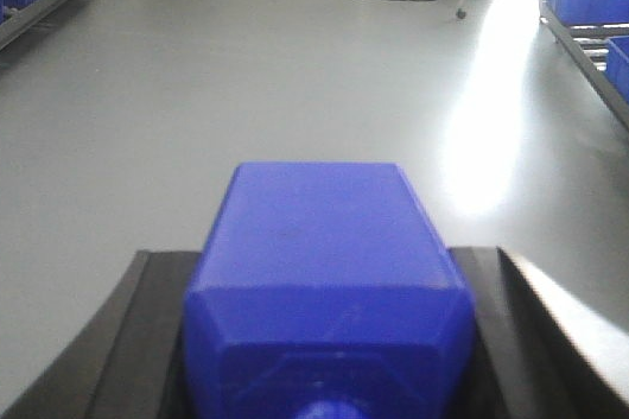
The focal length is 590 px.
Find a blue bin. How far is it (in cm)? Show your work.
Pixel: (330, 313)
Edge pixels: (185, 297), (471, 297)
Size in the image = 471 - 185 = 286 px
True size: about 3.9 cm
Depth = focal length * true size / size in the image = 590 * 3.9 / 286 = 8.0 cm
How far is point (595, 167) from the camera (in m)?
2.089
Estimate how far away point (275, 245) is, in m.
0.089
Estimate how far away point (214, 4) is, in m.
3.290
